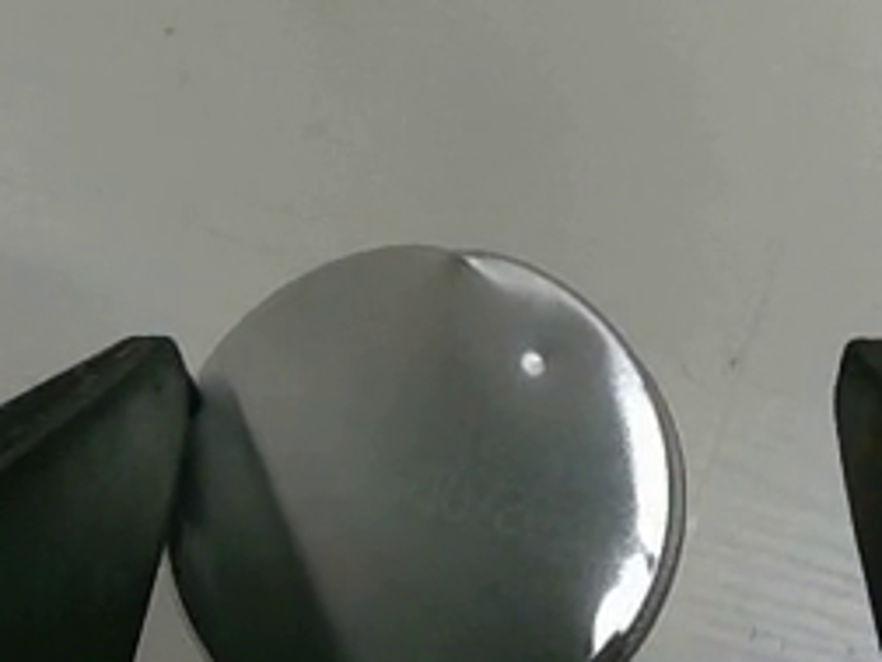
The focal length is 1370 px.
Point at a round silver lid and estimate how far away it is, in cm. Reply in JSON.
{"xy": [428, 502], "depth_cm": 14.7}
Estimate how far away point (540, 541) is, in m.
0.15
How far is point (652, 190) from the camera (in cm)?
32.0
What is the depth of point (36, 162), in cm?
32.7
